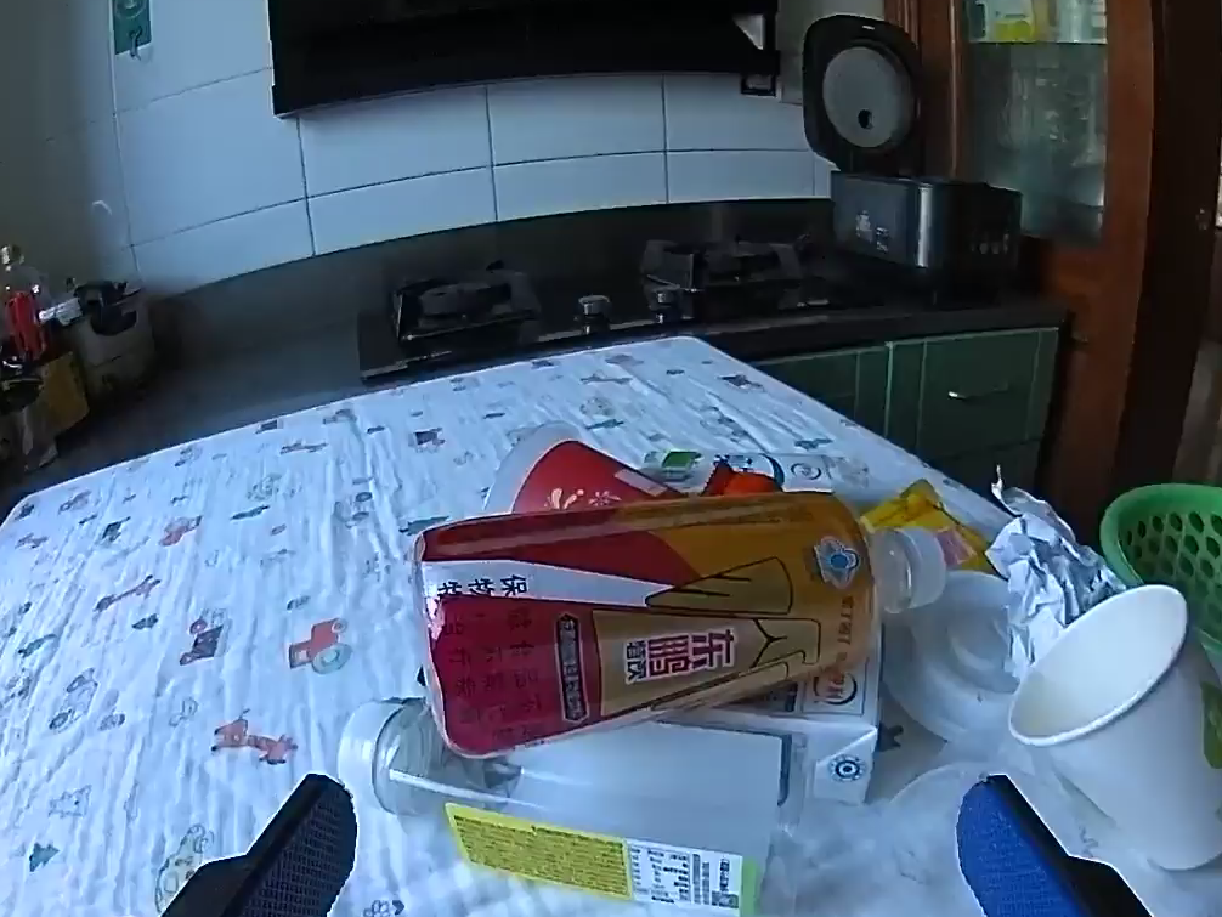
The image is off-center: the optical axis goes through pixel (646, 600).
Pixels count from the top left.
Hey, could you tell me where the yellow packet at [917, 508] sits relative to the gripper camera? Give me x, y, z in metres, with the axes defined as x right, y up, z backward.
(0.134, 0.033, -0.370)

In the camera's frame, with x right, y up, z backward, what is the (x, y, z) position of the red paper cup in metres?
(-0.051, 0.046, -0.336)

What is the camera-relative position of the plastic bottle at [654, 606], in metres, with the axes x right, y up, z backward?
(-0.001, -0.010, -0.210)

